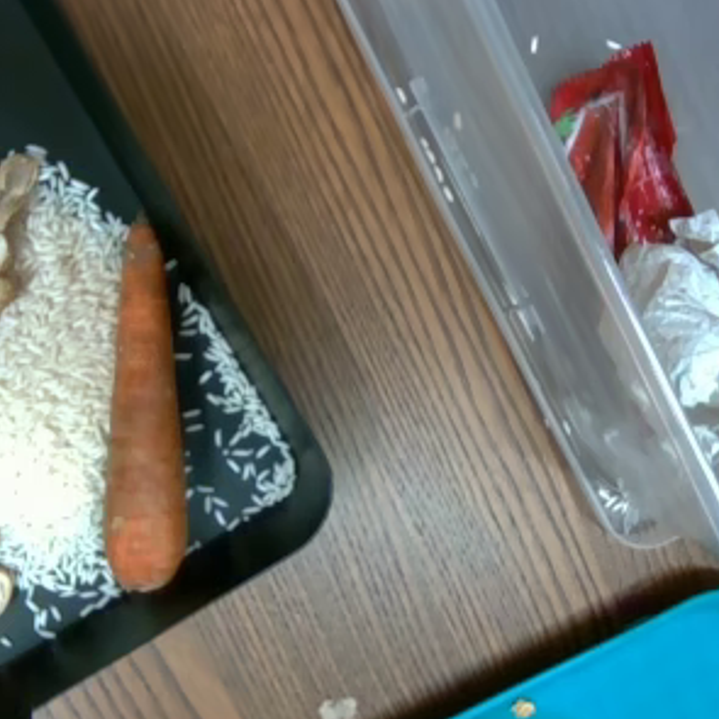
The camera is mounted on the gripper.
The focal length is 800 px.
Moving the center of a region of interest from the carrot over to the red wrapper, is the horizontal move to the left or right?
right
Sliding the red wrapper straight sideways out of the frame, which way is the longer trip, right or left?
left
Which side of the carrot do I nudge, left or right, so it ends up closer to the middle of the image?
left
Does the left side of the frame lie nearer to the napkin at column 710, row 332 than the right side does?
no
